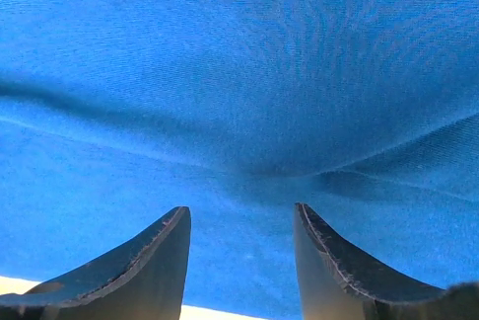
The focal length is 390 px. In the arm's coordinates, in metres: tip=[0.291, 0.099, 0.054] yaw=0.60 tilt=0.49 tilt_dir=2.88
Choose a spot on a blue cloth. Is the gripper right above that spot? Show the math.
Blue cloth: pixel (369, 71)
Going straight down, the gripper lands at: (259, 182)
Gap right in the picture ≈ 0.039 m
Gap up in the picture ≈ 0.052 m
Picture right, in the arm's axes = (cos(yaw), sin(yaw)) = (cos(0.60), sin(0.60)) = (0.825, 0.565)
Picture up, in the arm's axes = (-sin(yaw), cos(yaw)) = (-0.565, 0.825)
Move = gap right * picture right + gap up * picture up = 0.039 * (0.825, 0.565) + 0.052 * (-0.565, 0.825) = (0.003, 0.065) m
Target = tip + move = (0.291, 0.099) + (0.003, 0.065) = (0.294, 0.164) m
Length of the move = sqrt(0.003^2 + 0.065^2) = 0.065 m
Lined up (within 0.02 m)? 0.065 >= 0.02, so no
